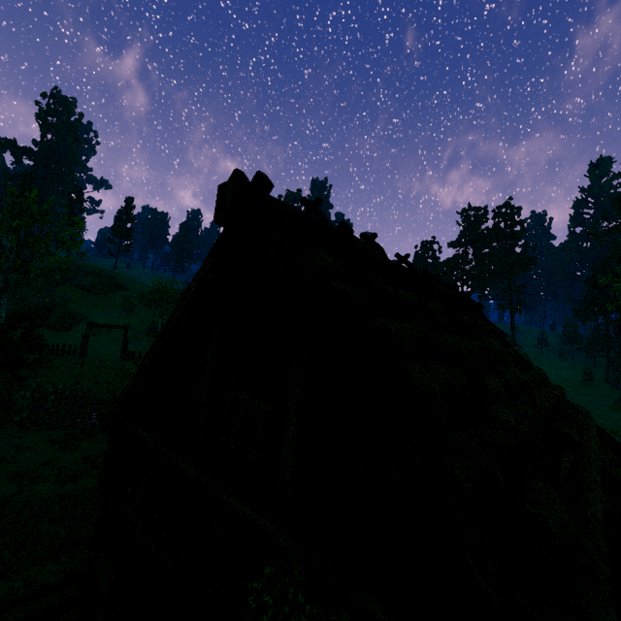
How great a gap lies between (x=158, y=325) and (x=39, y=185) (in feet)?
178

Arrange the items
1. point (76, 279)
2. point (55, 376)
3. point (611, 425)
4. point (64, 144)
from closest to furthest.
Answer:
1. point (55, 376)
2. point (611, 425)
3. point (76, 279)
4. point (64, 144)

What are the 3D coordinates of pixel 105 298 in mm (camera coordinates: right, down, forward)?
(-38582, -2280, 58375)

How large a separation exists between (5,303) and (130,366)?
39.8 feet

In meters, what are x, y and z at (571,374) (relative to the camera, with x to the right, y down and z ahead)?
(55.11, 13.39, 65.44)

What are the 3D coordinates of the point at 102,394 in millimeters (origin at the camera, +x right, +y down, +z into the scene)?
(-17648, 7117, 26328)

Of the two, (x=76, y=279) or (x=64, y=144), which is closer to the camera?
(x=76, y=279)

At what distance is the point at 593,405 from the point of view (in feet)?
134

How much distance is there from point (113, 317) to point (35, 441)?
47.3m

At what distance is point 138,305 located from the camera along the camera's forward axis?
61.7m

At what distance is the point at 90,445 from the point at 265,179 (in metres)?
16.0

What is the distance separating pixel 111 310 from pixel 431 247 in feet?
225

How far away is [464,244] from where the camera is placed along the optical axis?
231 ft

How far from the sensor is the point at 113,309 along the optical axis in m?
57.8

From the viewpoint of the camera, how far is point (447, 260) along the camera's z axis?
6581cm

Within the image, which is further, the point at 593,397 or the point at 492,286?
the point at 492,286

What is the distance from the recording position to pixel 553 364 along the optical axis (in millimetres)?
73062

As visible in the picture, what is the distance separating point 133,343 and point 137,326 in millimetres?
9400

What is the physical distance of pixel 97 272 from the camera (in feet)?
195

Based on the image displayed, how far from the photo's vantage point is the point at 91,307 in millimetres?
56094

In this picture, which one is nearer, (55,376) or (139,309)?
(55,376)

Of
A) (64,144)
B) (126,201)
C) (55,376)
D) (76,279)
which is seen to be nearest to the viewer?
(55,376)

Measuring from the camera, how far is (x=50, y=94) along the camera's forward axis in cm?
7094
